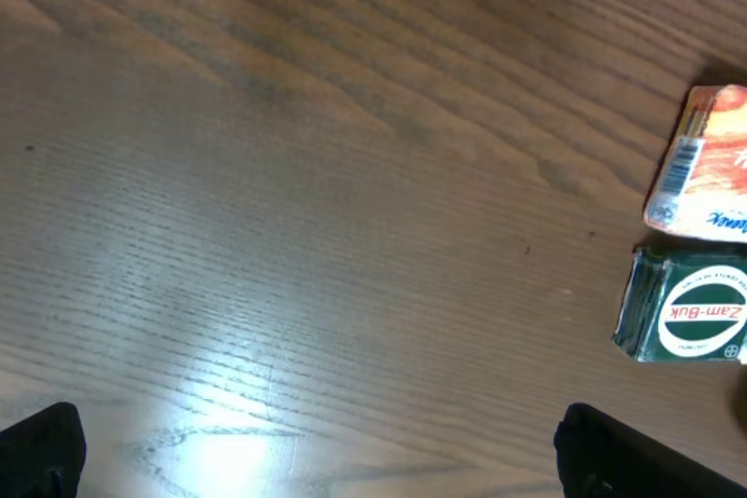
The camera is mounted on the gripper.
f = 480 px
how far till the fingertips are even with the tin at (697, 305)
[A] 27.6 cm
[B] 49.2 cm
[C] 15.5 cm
[C]
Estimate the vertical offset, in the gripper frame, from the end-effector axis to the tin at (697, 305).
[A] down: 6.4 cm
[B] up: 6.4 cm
[A]
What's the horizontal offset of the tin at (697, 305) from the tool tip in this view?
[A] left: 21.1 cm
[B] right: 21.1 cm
[B]
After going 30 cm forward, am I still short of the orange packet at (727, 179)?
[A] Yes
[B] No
[B]
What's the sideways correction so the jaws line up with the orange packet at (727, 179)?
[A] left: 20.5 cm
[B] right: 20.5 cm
[B]
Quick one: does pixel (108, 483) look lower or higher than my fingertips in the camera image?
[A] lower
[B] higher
[A]
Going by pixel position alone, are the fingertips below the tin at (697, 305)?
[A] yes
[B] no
[A]
